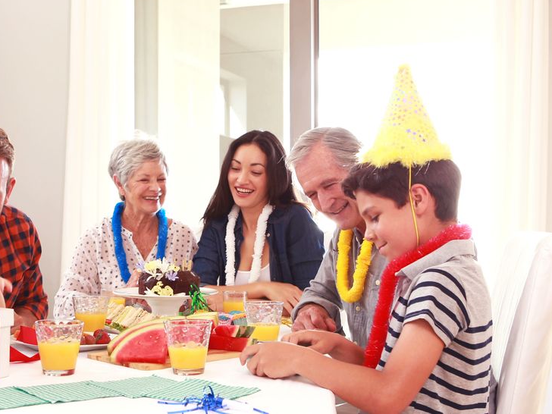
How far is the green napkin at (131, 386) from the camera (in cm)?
131.3
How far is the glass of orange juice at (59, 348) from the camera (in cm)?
140.4
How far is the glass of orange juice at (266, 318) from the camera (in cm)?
174.1
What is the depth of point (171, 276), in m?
2.12
